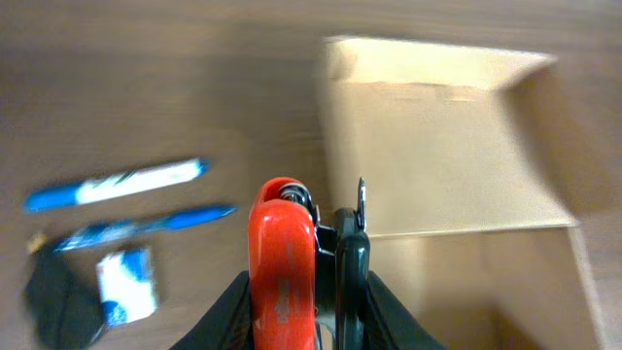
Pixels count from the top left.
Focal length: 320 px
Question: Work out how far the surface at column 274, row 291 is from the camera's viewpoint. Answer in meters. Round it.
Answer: Approximately 0.07 meters.

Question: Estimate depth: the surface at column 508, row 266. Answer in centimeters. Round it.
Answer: The camera is 34 centimeters from the surface at column 508, row 266.

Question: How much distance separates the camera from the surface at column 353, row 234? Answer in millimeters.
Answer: 77 millimeters, roughly.

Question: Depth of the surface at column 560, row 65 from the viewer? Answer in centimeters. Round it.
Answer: I'd estimate 42 centimeters.

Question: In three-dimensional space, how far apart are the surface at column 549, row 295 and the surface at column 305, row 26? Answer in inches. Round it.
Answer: ~15 inches

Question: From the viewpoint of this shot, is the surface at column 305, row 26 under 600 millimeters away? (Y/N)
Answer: Y

